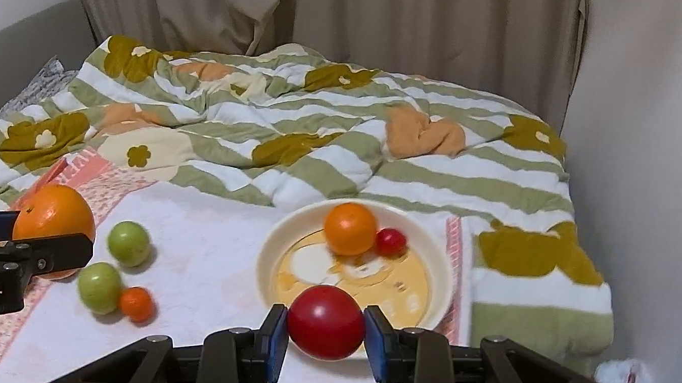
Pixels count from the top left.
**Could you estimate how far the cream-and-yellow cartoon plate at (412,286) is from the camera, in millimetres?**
about 388 millimetres

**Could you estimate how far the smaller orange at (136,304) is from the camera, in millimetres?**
about 346 millimetres

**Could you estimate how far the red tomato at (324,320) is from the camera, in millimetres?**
about 132 millimetres

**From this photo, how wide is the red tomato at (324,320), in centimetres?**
about 2.9 centimetres

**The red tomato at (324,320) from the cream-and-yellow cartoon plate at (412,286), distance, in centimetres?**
about 27.4 centimetres

